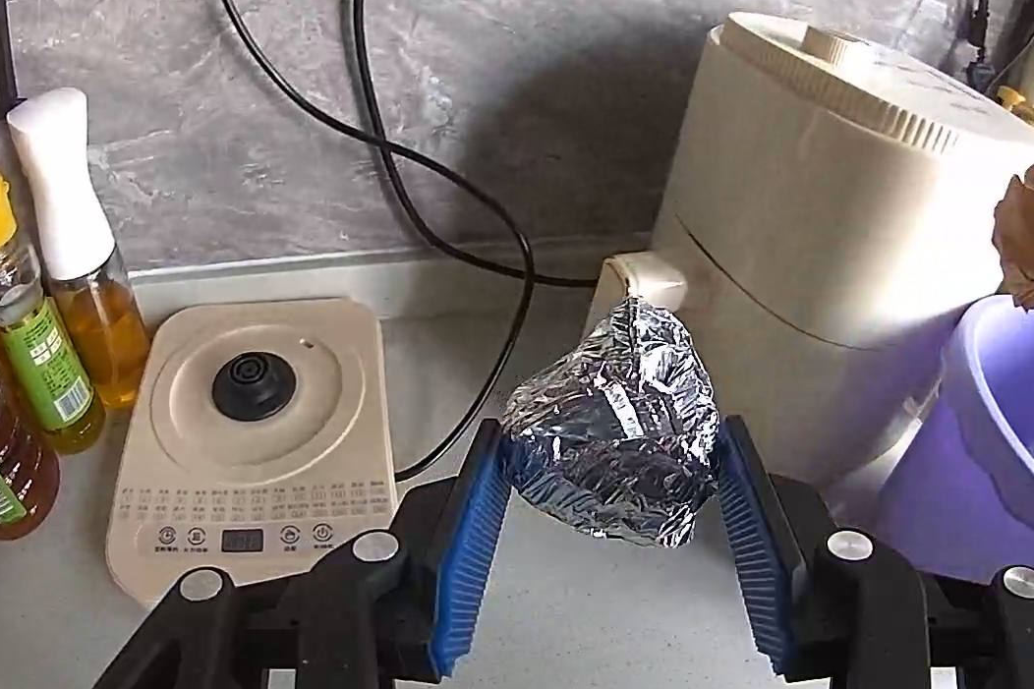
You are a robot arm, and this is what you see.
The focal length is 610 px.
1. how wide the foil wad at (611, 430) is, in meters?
My estimate is 0.044 m.
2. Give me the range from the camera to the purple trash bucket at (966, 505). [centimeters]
About 23.2 cm.
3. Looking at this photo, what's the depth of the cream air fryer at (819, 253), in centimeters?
About 27.2 cm.
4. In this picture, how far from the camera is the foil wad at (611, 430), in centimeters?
Approximately 11.5 cm.
